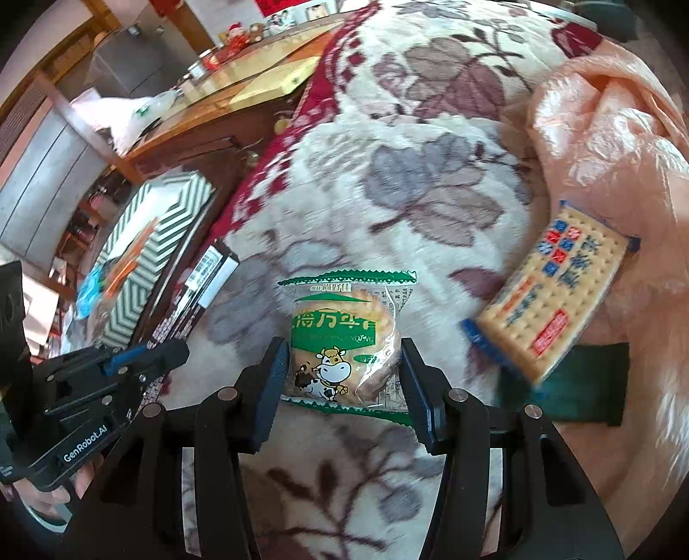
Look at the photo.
Q1. Checking: how far is pixel (325, 431) from my camera right now? (in inches)
A1. 5.7 inches

Q2. Checking: how far is pixel (516, 281) from my camera right now? (in inches)
A2. 5.3 inches

Q3. Checking: how far is pixel (177, 191) from my camera right now? (in inches)
A3. 12.6 inches

Q4. Checking: how far is pixel (424, 331) from my camera right now? (in inches)
A4. 6.1 inches

Q5. Checking: how far is pixel (531, 413) from my camera right now? (in inches)
A5. 2.4 inches

